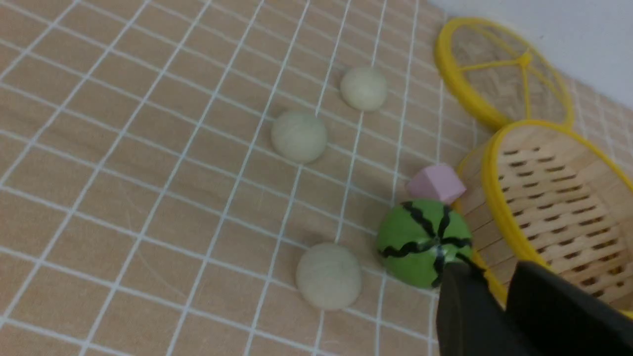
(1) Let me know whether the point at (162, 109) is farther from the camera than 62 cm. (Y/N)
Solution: N
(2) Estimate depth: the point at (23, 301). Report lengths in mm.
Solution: 271 mm
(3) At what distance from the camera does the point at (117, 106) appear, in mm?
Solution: 367 mm
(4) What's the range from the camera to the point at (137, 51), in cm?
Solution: 40.6 cm
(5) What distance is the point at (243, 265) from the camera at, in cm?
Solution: 33.7 cm
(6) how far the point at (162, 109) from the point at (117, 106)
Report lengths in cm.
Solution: 3.5 cm
